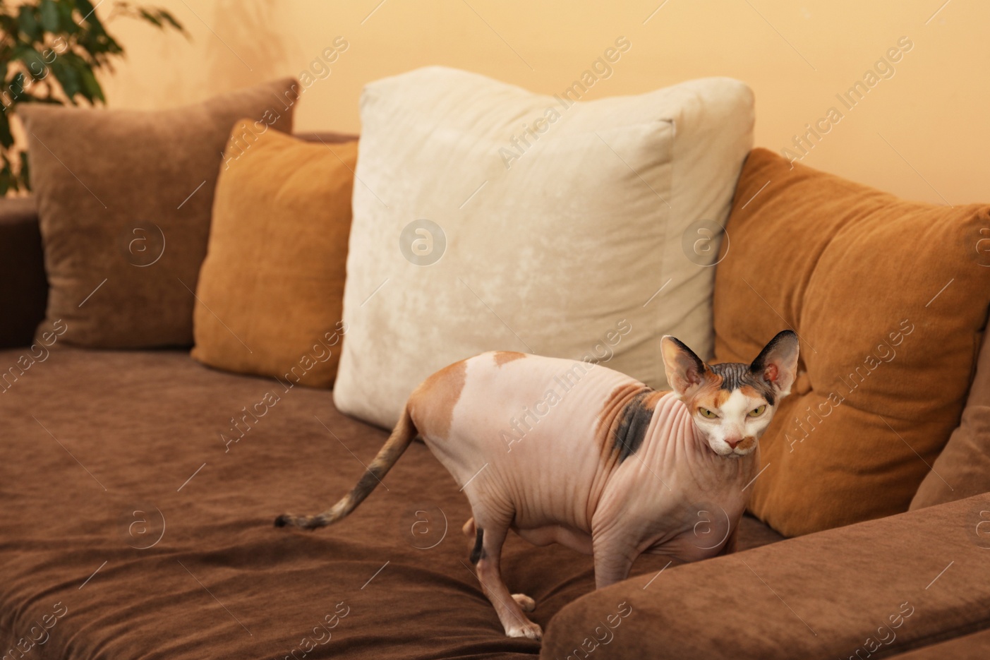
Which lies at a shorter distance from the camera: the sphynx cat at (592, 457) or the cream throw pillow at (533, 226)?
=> sphynx cat
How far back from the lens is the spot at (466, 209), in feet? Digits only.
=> 6.8
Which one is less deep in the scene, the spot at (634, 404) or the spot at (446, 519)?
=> spot at (634, 404)
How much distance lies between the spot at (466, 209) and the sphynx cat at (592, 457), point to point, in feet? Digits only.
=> 2.0
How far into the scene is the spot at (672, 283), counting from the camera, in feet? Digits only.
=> 6.5
